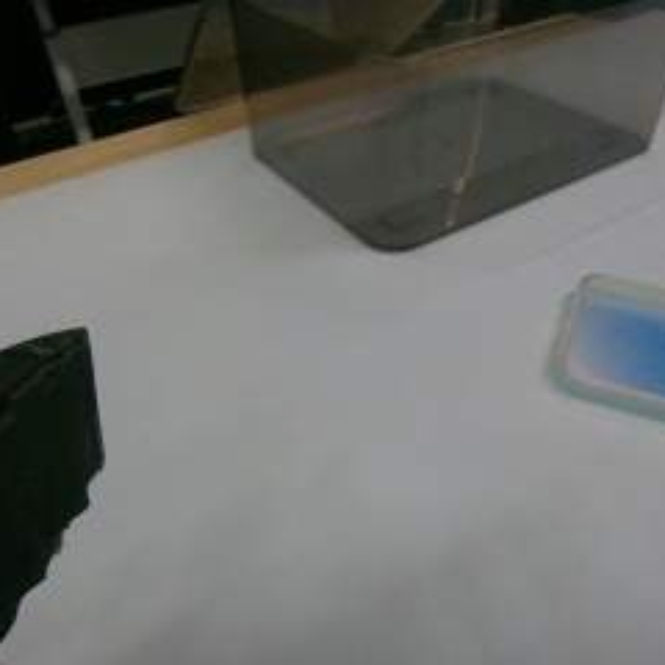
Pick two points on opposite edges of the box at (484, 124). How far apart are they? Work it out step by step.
Real size: about 25.1 cm
Endpoints: (250, 124), (655, 124)
Size in pixels = 655 - 250 = 405 px
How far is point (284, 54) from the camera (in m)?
0.311
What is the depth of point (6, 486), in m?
0.067
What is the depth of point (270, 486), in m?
0.210
